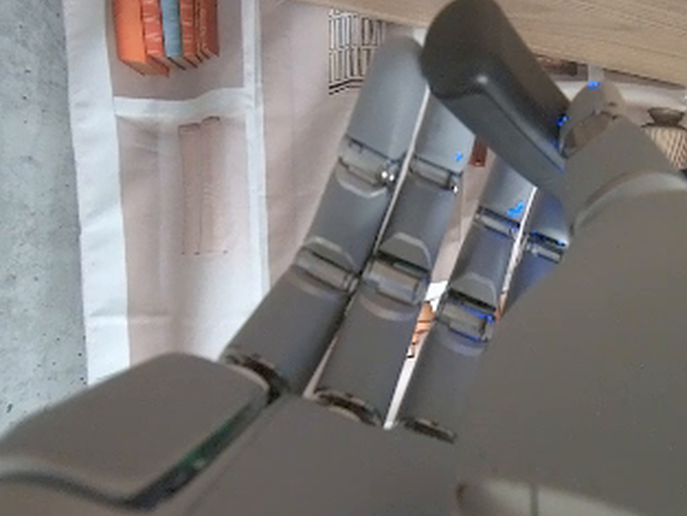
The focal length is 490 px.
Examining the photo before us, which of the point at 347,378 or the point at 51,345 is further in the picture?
the point at 51,345

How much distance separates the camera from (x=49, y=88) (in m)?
0.65

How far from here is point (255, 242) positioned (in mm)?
574

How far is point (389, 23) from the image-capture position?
53.5cm

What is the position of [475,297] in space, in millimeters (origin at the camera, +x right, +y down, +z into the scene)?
(34, 9, 120)

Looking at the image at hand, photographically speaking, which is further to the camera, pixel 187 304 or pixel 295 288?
pixel 187 304

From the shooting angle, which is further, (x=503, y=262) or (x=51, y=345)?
(x=51, y=345)

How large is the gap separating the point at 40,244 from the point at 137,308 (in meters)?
0.14

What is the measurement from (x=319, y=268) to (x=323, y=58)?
48.5cm

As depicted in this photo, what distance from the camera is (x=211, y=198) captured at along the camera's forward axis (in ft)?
1.90

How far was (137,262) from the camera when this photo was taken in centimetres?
61.3

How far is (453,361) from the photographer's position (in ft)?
0.37

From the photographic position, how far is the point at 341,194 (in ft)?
0.39

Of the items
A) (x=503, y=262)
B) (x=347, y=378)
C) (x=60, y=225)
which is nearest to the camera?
(x=347, y=378)

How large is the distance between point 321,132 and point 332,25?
99 millimetres

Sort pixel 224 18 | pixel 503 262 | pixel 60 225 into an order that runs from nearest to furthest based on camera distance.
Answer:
1. pixel 503 262
2. pixel 224 18
3. pixel 60 225

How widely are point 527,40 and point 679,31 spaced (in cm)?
14.2

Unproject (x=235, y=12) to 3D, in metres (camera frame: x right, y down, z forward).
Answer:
(-0.097, -0.225, 0.564)

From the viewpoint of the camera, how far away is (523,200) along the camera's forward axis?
125 mm

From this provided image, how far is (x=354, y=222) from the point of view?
0.12 m

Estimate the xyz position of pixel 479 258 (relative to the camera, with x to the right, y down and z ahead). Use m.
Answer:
(0.036, 0.000, 0.123)

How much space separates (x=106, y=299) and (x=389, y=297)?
1.851 feet
